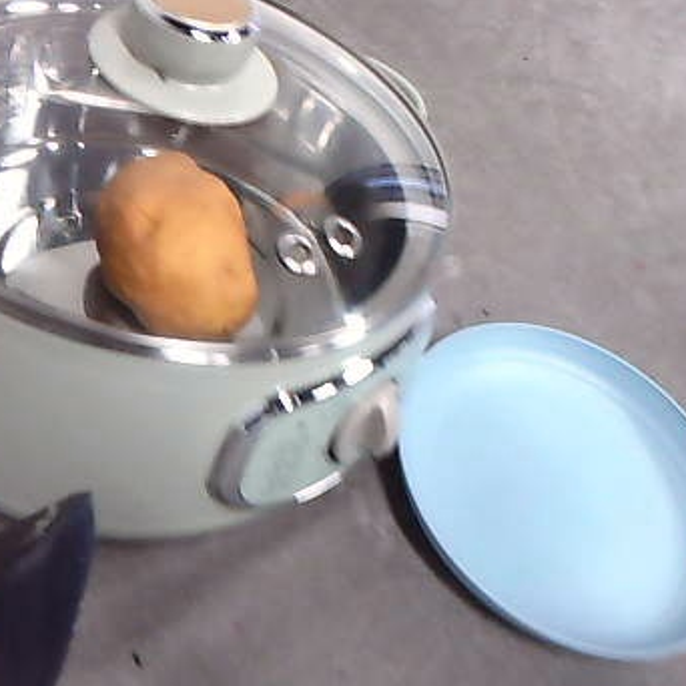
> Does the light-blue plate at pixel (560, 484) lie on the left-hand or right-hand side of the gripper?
right
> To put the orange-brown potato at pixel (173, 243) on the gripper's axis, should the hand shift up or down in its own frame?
down
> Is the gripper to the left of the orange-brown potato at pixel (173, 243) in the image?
no
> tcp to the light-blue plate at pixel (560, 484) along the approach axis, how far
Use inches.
about 12.3 inches
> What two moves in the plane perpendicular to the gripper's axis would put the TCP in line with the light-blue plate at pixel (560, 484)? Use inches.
right by 3.3 inches, then down by 6.8 inches
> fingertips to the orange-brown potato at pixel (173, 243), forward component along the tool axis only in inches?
about 9.6 inches
